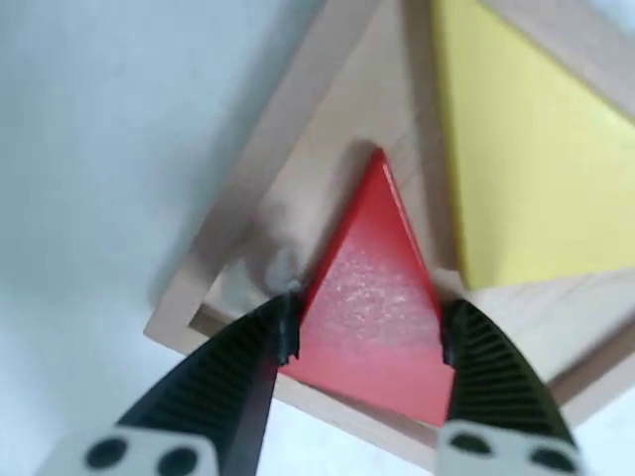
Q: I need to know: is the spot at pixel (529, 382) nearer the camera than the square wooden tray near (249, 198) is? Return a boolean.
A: True
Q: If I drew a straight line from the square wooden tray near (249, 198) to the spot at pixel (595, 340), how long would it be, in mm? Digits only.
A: 117
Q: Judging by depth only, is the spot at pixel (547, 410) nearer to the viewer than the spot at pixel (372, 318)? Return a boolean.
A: True
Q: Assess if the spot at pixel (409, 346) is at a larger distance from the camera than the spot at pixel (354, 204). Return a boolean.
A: True
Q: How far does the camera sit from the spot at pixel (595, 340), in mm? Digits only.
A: 142
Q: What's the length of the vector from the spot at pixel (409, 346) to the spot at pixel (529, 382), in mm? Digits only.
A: 52
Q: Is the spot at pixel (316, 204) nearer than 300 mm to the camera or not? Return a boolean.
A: True
